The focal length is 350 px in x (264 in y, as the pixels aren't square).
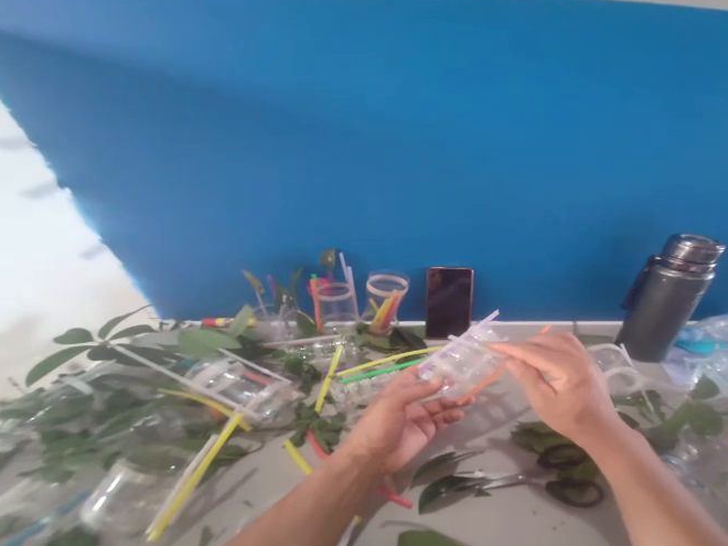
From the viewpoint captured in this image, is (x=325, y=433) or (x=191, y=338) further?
(x=191, y=338)

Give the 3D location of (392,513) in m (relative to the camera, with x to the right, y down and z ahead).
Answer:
(0.024, 0.292, 0.300)

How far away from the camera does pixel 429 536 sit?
269 millimetres

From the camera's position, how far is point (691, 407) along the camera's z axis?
0.312 metres

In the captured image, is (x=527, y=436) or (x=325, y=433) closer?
(x=527, y=436)

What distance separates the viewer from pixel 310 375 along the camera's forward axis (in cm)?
51.0

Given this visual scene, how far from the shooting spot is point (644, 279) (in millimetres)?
442

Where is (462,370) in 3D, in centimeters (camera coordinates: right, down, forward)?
(10.2, 13.7, 34.4)

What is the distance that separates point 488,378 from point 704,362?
0.392 metres

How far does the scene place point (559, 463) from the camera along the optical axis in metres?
0.310

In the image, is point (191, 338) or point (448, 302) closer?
point (191, 338)

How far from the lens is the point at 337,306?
0.636m

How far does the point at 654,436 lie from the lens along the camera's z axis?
1.019 feet

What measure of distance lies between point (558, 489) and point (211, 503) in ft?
1.071

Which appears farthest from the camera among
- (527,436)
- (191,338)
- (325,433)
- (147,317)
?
(147,317)

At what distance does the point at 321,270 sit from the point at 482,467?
1.422 feet

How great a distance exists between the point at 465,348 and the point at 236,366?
0.939ft

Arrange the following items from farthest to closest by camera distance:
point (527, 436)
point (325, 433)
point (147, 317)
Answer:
point (147, 317)
point (325, 433)
point (527, 436)

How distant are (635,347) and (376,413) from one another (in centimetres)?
45.4

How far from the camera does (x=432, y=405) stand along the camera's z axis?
0.373 metres

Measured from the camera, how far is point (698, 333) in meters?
0.468

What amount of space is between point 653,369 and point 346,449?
0.494 m

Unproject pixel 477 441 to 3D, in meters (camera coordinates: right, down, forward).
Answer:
(0.127, 0.259, 0.363)
